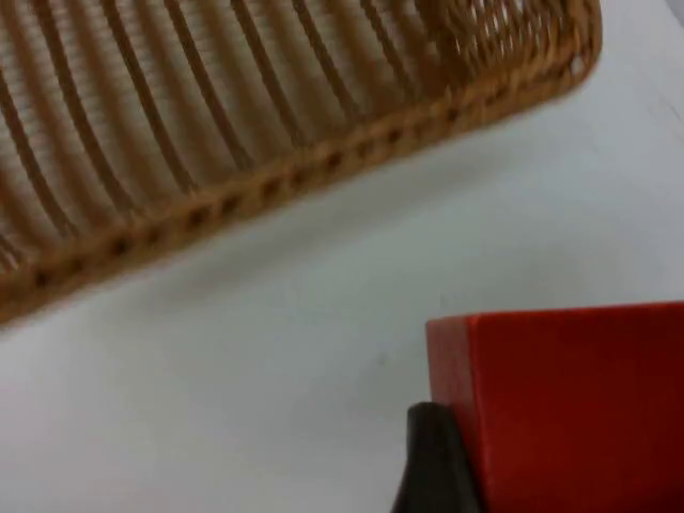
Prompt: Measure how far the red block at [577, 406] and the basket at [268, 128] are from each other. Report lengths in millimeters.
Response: It's about 380 millimeters.

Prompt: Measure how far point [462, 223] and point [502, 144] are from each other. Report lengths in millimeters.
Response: It's about 75 millimeters.

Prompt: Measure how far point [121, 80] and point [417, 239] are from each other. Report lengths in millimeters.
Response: It's about 228 millimeters.

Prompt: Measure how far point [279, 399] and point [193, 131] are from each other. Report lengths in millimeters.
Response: It's about 186 millimeters.

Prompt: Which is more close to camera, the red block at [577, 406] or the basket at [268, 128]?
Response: The red block is nearer the lens.

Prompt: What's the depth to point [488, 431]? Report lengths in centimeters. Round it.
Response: Around 9 centimeters.

